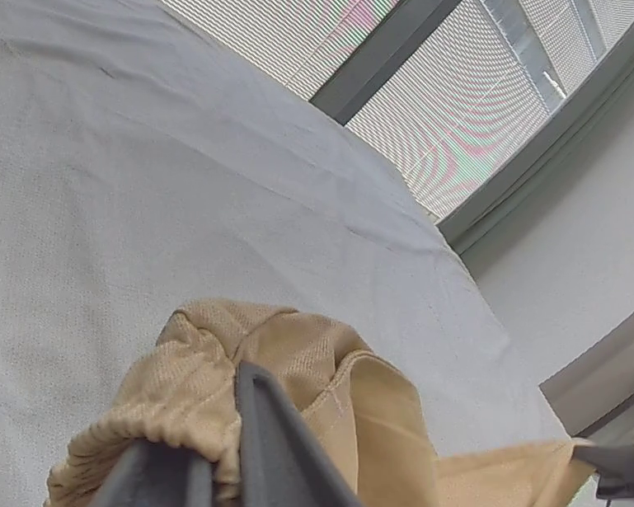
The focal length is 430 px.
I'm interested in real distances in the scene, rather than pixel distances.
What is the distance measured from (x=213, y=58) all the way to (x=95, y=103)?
22.28 inches

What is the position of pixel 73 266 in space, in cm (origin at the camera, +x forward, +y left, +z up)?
(27.4, 17.0, -1.6)

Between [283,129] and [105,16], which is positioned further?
[283,129]

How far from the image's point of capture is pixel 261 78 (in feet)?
3.609

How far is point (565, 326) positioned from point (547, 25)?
1.267 m

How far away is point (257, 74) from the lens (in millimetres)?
1098

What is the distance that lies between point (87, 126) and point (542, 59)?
190.4 centimetres

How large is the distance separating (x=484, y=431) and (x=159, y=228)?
561mm

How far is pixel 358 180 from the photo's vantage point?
1.088 meters

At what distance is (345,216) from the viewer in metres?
0.800

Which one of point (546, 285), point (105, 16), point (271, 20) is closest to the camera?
point (105, 16)

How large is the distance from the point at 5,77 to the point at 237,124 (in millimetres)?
436

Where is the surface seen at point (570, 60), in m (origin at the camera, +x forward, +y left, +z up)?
(1.750, -1.215, 0.804)

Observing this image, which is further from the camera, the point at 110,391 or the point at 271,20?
the point at 271,20

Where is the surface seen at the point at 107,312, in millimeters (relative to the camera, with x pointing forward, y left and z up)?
(277, 142, -46)

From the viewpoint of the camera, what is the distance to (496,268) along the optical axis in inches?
82.35

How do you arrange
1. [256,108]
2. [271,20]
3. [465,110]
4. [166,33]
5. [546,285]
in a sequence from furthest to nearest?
[546,285]
[465,110]
[271,20]
[256,108]
[166,33]

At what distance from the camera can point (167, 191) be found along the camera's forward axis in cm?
42.1

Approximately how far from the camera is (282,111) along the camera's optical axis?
100.5 centimetres

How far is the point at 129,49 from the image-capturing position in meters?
0.558

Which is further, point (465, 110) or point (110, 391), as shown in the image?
point (465, 110)

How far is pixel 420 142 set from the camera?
5.699 feet

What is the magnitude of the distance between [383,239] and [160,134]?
0.537 meters
